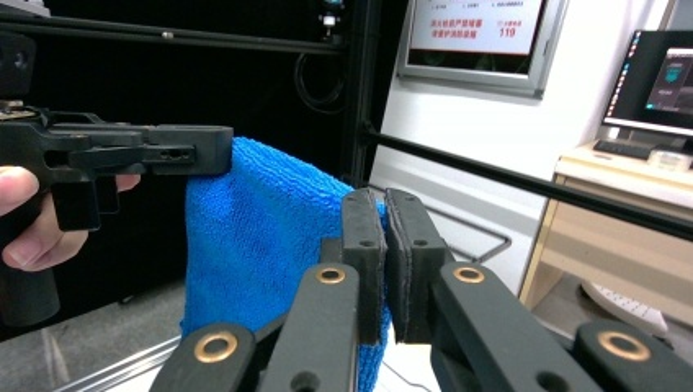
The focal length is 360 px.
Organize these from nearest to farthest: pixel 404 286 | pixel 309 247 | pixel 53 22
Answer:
pixel 404 286 < pixel 309 247 < pixel 53 22

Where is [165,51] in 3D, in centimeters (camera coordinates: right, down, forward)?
(-55.2, -44.4, 108.3)

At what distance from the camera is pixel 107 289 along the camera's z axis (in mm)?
1240

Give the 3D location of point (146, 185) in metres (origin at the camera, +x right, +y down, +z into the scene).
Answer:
(-0.677, -0.036, 1.201)

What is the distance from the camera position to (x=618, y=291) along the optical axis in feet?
3.897

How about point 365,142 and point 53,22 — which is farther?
point 365,142

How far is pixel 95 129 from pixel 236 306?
122 mm

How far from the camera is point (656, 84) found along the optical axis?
129.4 centimetres

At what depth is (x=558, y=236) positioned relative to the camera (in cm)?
129.4

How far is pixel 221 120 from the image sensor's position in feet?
4.214

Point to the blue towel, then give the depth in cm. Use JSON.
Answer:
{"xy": [262, 237], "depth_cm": 18.2}

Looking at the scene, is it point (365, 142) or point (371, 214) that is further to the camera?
point (365, 142)

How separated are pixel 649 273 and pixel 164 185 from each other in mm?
1632

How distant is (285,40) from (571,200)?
100.3cm

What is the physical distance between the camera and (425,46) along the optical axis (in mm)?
1468

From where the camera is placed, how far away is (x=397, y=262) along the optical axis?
8.2cm

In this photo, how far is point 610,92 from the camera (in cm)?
139.8

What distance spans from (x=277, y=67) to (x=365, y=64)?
1.100 feet
